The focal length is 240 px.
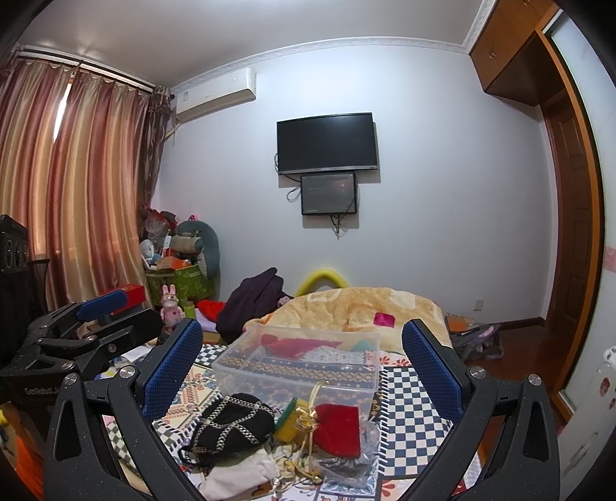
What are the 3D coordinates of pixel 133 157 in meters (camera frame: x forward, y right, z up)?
(1.649, -1.540, 0.900)

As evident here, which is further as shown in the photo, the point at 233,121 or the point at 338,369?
the point at 233,121

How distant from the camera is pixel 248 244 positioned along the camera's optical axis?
192.1 centimetres

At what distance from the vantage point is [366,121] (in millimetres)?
1470

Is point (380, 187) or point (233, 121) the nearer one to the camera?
point (380, 187)

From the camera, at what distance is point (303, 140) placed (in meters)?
1.61

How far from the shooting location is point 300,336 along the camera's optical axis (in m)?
0.46

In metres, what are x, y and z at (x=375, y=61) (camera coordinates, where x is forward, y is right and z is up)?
(1.408, 0.617, 1.602)

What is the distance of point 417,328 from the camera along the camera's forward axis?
3.81 inches

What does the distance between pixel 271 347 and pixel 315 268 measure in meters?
1.34

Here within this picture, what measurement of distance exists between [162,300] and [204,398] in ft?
3.17

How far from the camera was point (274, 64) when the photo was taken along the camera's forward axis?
1621 mm

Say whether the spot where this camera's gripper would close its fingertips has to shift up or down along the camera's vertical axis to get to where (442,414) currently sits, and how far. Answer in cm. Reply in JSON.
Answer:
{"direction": "down", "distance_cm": 2.4}

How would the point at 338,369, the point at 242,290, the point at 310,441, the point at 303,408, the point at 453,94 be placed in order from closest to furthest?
the point at 310,441
the point at 303,408
the point at 338,369
the point at 242,290
the point at 453,94

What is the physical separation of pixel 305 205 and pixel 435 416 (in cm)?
155.5

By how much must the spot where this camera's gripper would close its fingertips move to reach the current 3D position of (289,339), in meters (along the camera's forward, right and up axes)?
(0.336, -0.024, -0.133)

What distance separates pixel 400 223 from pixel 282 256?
3.050 feet

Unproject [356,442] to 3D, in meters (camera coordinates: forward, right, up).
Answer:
(0.215, 0.067, -0.224)

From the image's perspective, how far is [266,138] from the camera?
1.75 metres

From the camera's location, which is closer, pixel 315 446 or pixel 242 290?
pixel 315 446

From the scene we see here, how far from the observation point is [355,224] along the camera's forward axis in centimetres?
168.1

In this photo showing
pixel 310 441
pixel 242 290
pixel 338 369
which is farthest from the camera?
pixel 242 290

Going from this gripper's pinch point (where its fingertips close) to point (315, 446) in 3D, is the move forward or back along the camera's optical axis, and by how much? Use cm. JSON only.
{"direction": "forward", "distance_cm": 8.1}

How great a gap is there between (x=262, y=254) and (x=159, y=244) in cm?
94.6

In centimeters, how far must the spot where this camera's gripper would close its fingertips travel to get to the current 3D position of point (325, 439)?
19.5

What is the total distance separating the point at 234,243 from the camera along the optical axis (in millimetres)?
1952

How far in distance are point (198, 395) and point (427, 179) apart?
1778 mm
